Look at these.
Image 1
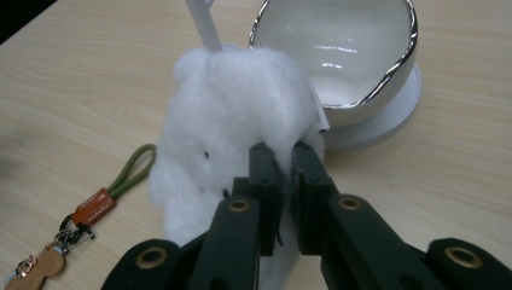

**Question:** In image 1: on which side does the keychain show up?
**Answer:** left

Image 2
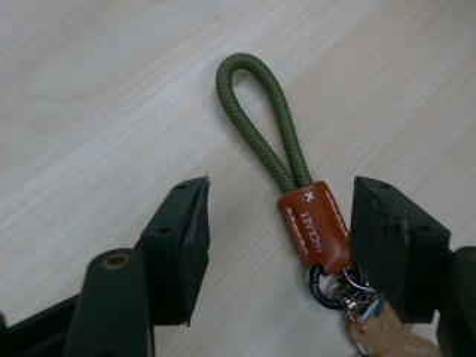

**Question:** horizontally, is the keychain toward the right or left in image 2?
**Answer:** right

